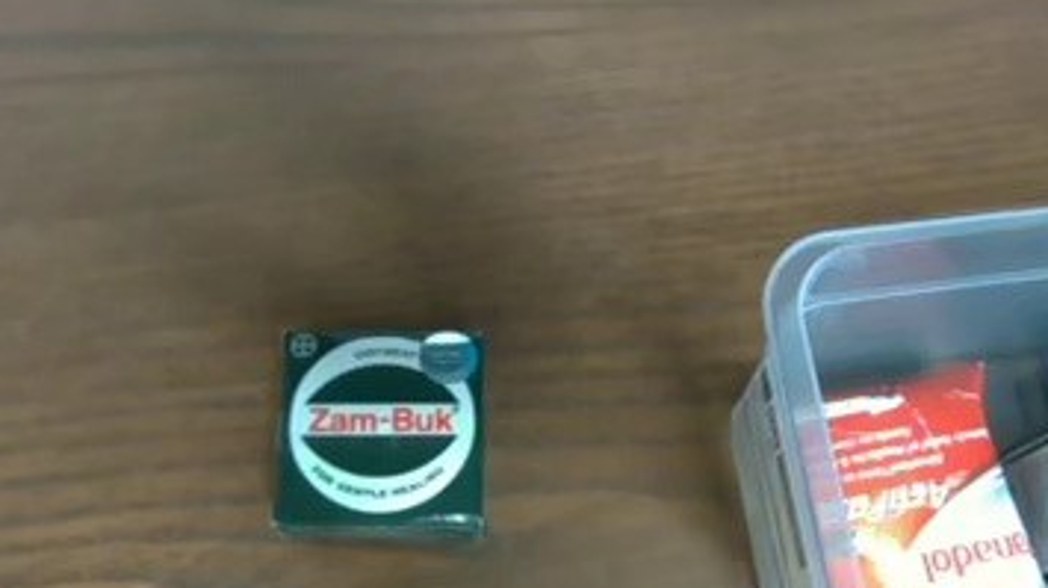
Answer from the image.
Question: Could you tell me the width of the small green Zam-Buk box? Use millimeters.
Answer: about 61mm

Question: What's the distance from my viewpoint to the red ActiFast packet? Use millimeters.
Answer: about 267mm

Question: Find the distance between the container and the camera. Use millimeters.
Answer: about 267mm

